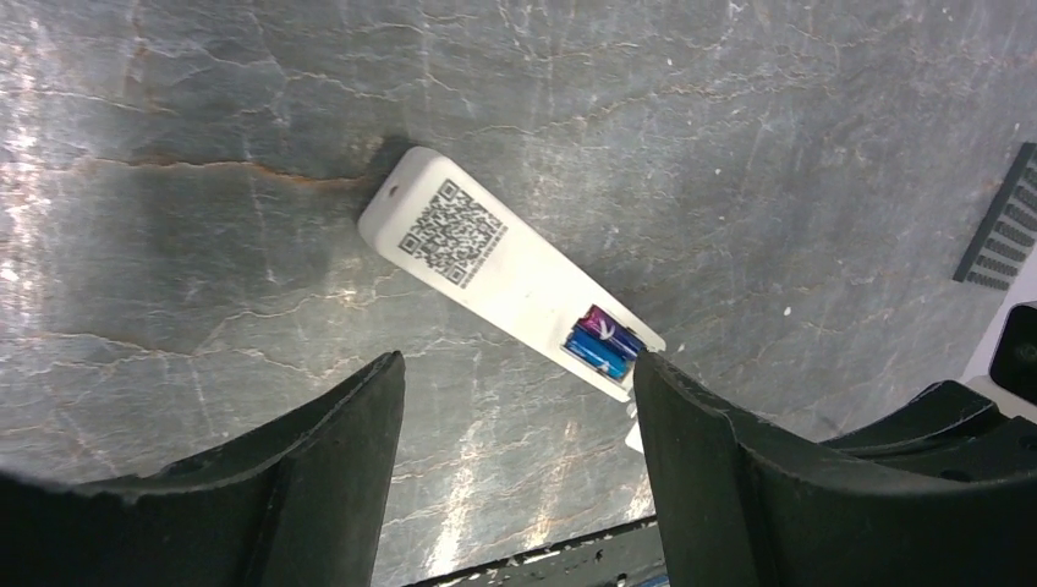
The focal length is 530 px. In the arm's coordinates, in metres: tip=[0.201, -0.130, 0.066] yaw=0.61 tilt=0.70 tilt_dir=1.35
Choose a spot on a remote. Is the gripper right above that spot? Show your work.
Remote: pixel (489, 263)
Where the gripper would land: (462, 314)
Gap right in the image ≈ 0.010 m
Gap up in the image ≈ 0.016 m
Image right, in the arm's axes = (cos(yaw), sin(yaw)) = (cos(0.61), sin(0.61)) = (0.820, 0.573)
Image up, in the arm's axes = (-sin(yaw), cos(yaw)) = (-0.573, 0.820)
Move = gap right × image right + gap up × image up = 0.010 × (0.820, 0.573) + 0.016 × (-0.573, 0.820) = (-0.001, 0.019) m
New position = tip + move = (0.201, -0.130) + (-0.001, 0.019) = (0.200, -0.111) m
Distance to move = √((-0.001)² + 0.019²) = 0.019 m
Lined up (within 0.02 m)? 0.019 < 0.02, so yes
